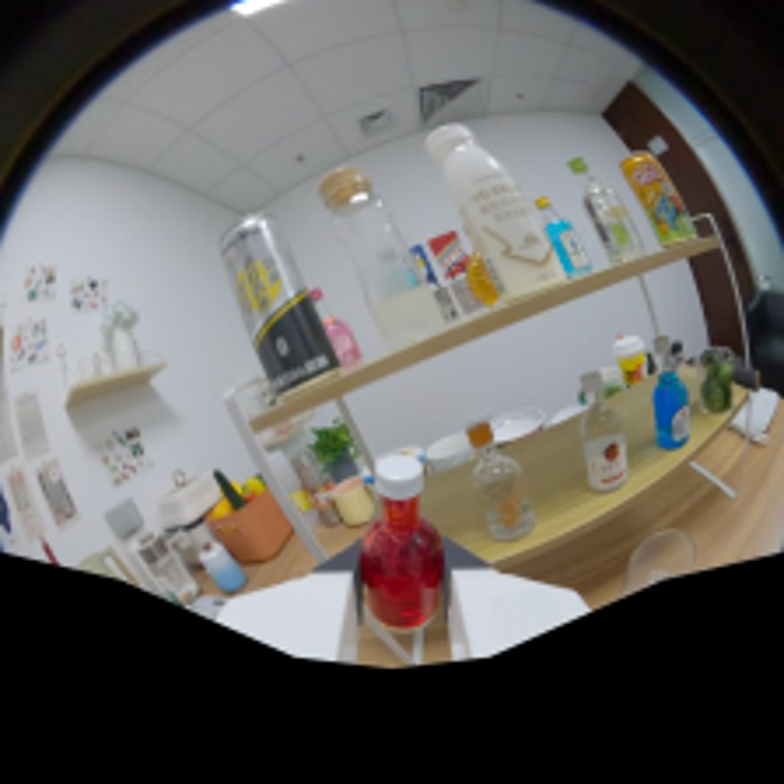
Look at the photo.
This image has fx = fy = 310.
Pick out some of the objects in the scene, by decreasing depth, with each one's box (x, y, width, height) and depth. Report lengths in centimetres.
1. green potted plant: [312, 420, 45, 63]; 143.7 cm
2. orange basket: [206, 490, 88, 74]; 60.2 cm
3. blue bottle: [200, 542, 48, 53]; 50.4 cm
4. pink bottle: [312, 287, 52, 84]; 31.2 cm
5. blue bottle: [536, 196, 56, 84]; 24.7 cm
6. clear glass bottle: [466, 420, 70, 122]; 19.9 cm
7. black and silver can: [220, 214, 120, 182]; 19.4 cm
8. clear glass bottle: [318, 168, 130, 182]; 18.9 cm
9. clear glass bottle: [581, 371, 49, 123]; 18.7 cm
10. white bottle: [427, 126, 140, 175]; 16.5 cm
11. clear glass bottle: [567, 158, 77, 108]; 15.3 cm

